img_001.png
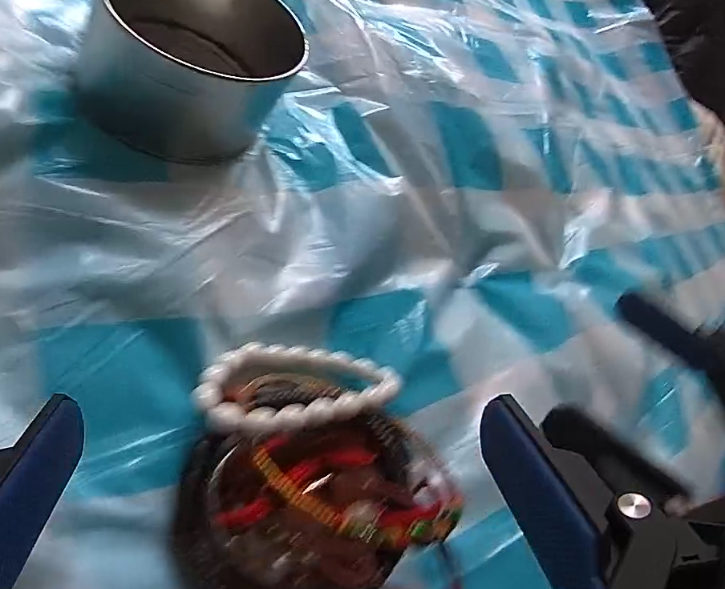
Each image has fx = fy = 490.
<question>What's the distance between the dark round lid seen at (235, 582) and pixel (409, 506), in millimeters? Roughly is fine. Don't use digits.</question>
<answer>fifty-seven millimetres</answer>
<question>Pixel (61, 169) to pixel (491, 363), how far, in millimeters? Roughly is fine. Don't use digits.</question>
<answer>two hundred five millimetres</answer>
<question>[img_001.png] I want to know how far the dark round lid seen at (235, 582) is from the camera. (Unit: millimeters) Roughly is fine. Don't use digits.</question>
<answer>one hundred twenty millimetres</answer>
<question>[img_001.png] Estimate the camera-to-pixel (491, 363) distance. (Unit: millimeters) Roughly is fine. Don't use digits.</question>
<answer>two hundred thirty-five millimetres</answer>
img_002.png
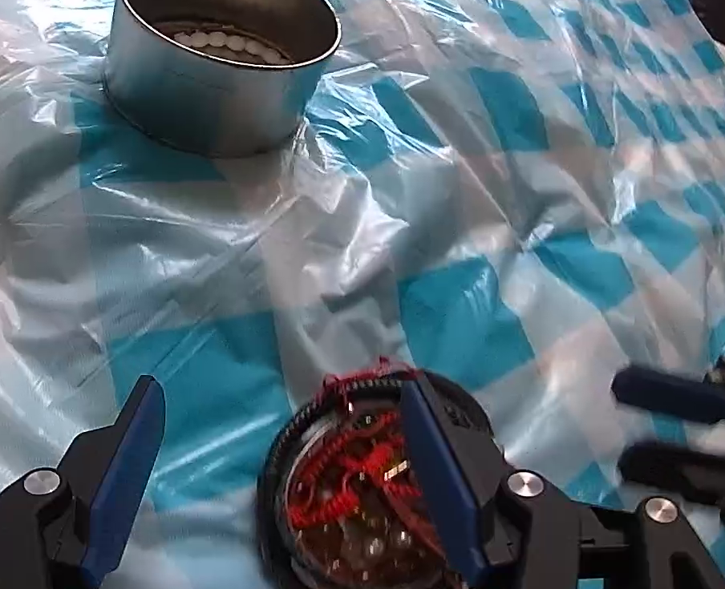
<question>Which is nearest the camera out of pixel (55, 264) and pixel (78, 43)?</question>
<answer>pixel (55, 264)</answer>
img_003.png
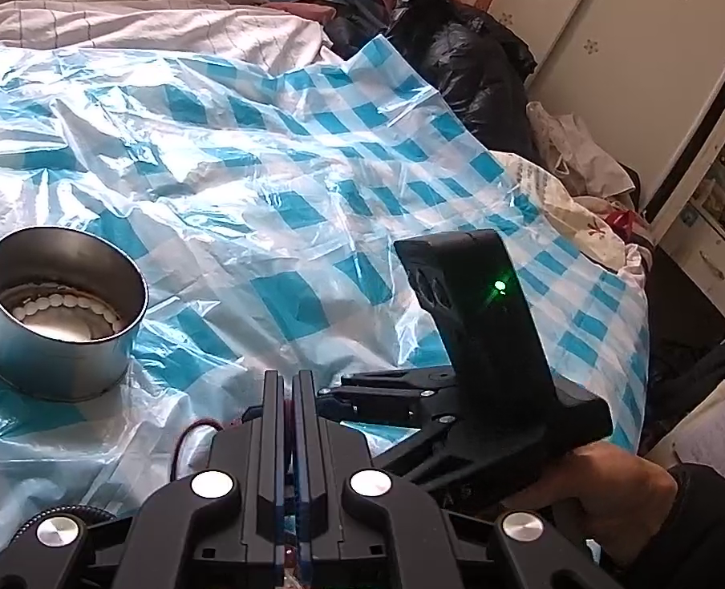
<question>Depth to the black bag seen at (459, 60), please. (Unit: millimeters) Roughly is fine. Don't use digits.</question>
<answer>nine hundred eighty-four millimetres</answer>
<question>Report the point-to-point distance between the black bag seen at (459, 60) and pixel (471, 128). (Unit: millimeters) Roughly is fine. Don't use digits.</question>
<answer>one hundred seventy millimetres</answer>
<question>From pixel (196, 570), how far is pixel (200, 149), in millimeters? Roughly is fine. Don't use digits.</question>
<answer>five hundred nineteen millimetres</answer>
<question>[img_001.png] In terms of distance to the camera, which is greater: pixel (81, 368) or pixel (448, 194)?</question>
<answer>pixel (448, 194)</answer>
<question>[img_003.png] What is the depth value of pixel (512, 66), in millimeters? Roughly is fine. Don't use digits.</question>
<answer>one thousand two hundred forty-six millimetres</answer>
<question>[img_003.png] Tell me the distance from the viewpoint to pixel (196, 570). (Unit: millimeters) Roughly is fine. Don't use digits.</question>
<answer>sixty-four millimetres</answer>
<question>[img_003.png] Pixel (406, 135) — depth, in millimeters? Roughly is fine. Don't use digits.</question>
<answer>nine hundred twenty-two millimetres</answer>
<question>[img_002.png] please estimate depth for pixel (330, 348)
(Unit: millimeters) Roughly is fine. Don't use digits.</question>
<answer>one hundred seventy-five millimetres</answer>
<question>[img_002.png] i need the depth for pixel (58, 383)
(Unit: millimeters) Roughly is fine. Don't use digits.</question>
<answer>one hundred twenty-five millimetres</answer>
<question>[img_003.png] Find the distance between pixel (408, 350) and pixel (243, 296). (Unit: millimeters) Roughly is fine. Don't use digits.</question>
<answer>one hundred sixty-six millimetres</answer>
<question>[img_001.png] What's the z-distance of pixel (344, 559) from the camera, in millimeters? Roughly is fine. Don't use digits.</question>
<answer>one hundred thirty millimetres</answer>
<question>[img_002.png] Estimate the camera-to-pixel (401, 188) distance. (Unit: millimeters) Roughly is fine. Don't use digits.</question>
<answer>two hundred seventeen millimetres</answer>
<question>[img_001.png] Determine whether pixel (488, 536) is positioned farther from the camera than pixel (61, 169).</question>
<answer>yep</answer>
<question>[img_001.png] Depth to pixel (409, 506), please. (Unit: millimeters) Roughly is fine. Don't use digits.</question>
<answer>one hundred forty-four millimetres</answer>
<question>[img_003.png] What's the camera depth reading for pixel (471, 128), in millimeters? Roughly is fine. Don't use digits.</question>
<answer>nine hundred sixty-one millimetres</answer>
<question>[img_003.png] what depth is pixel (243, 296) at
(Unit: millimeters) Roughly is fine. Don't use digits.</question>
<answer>three hundred fifty-four millimetres</answer>
